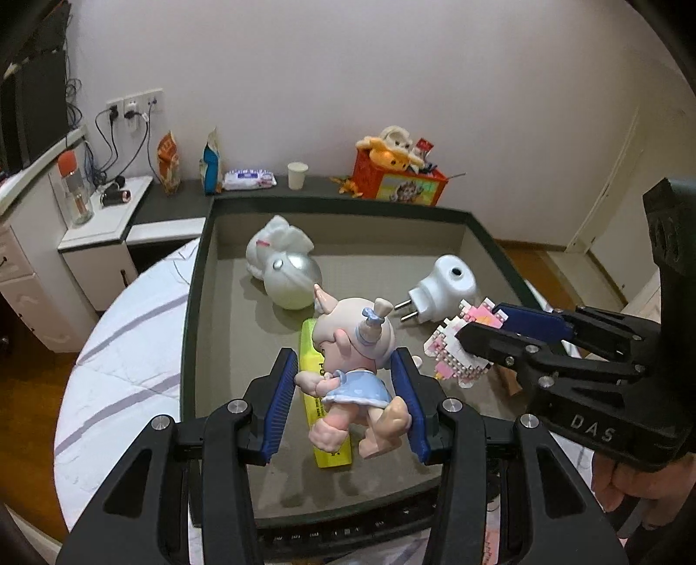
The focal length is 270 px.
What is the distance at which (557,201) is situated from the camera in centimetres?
158.2

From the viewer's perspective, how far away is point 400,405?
81 millimetres

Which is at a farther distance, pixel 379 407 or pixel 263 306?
pixel 263 306

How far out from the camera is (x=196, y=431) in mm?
65

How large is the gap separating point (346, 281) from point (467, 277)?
4.20 inches

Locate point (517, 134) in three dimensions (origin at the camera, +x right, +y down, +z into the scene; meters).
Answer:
(0.975, -0.838, 1.067)

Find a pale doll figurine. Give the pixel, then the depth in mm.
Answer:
[355,374], 102 mm

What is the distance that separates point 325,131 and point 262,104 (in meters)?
0.27

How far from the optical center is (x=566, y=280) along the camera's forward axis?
1.82 meters

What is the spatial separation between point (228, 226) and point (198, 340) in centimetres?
11.7

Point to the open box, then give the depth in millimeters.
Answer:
(194, 304), 141 millimeters

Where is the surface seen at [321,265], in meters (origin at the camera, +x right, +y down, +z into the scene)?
(-0.019, -0.019, 0.249)

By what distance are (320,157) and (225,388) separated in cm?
102.0

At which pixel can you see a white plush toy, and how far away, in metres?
[283,265], 0.181 metres

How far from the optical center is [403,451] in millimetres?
151

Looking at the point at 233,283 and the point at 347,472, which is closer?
the point at 347,472

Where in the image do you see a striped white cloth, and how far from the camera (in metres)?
(126, 348), 0.152 metres

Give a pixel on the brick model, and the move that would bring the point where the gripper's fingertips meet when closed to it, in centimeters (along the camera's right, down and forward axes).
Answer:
(457, 348), offset (6.9, 0.2, 1.4)

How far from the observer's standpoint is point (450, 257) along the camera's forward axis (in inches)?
8.20

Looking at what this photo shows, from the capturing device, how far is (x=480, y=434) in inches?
2.30

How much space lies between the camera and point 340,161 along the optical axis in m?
1.03

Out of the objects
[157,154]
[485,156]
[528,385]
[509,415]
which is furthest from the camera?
[485,156]
